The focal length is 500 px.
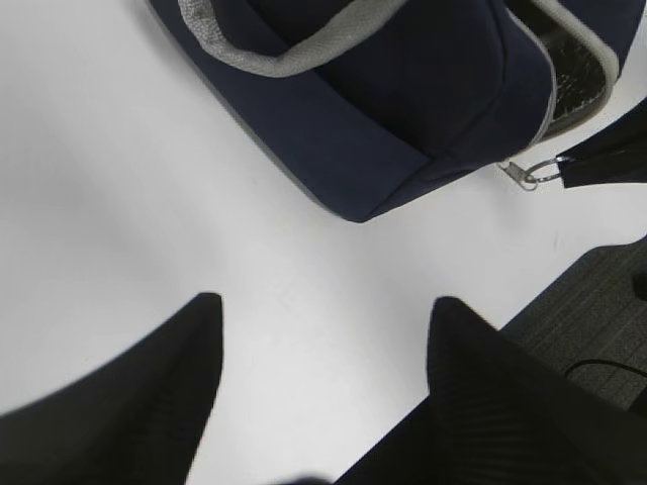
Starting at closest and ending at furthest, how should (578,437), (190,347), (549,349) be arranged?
(578,437)
(190,347)
(549,349)

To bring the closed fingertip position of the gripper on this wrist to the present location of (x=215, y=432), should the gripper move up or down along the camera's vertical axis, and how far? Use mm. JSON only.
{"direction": "down", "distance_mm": 95}

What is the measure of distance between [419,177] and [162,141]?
6.93 inches

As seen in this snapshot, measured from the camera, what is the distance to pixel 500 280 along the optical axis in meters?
0.37

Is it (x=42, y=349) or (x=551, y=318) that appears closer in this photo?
(x=42, y=349)

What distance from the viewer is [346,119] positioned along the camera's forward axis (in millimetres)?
256

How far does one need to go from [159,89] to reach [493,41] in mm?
236

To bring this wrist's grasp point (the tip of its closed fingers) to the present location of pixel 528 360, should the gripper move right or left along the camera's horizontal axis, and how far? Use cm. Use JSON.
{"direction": "right", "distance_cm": 3.4}

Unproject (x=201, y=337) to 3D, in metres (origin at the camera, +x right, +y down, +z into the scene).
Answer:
(-0.025, 0.023, 0.100)

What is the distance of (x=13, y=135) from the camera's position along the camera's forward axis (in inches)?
12.37

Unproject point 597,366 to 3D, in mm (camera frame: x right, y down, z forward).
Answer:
(613, 314, 1121)

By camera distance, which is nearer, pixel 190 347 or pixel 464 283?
pixel 190 347

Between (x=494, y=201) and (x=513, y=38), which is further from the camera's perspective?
(x=494, y=201)

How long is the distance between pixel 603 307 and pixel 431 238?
0.94 m

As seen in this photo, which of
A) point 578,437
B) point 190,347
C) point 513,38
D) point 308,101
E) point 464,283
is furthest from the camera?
point 464,283

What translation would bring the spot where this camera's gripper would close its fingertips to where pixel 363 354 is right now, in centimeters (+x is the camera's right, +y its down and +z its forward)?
(2.5, 5.3, 22.2)

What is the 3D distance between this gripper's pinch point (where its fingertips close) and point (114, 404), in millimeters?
61

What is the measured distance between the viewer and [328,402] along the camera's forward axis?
1.089 ft

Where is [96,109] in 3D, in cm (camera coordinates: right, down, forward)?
(-14.8, -7.6, 32.6)

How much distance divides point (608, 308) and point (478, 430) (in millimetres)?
1197

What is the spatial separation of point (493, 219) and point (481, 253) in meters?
0.03

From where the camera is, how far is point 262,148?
346 millimetres

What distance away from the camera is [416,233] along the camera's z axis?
361 millimetres

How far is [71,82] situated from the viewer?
1.068ft

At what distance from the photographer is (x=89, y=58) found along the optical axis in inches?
12.99

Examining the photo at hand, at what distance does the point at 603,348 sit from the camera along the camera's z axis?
1111 mm

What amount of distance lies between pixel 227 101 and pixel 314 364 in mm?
185
